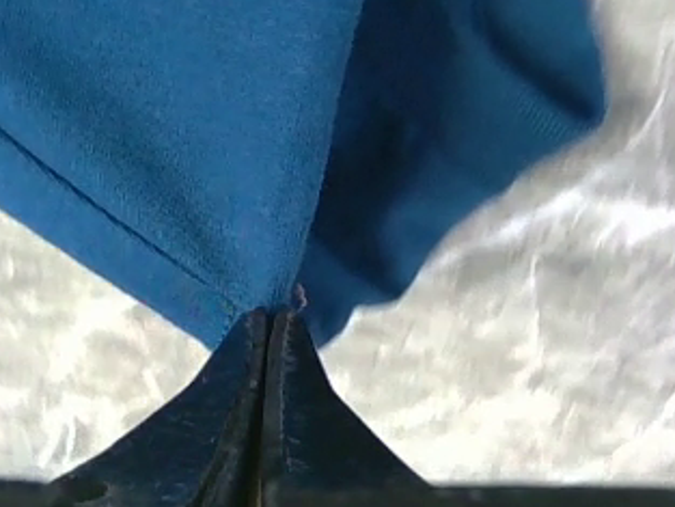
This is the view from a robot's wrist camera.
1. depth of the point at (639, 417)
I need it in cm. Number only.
21.1
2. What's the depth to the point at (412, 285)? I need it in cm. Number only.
20.4
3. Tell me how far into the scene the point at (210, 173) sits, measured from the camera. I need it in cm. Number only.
17.7
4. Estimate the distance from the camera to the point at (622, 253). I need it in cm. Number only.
18.2
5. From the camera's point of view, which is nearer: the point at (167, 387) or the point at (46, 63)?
point at (46, 63)
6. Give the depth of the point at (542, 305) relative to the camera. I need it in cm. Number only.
19.6
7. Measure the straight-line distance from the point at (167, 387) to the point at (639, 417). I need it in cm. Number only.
13.3
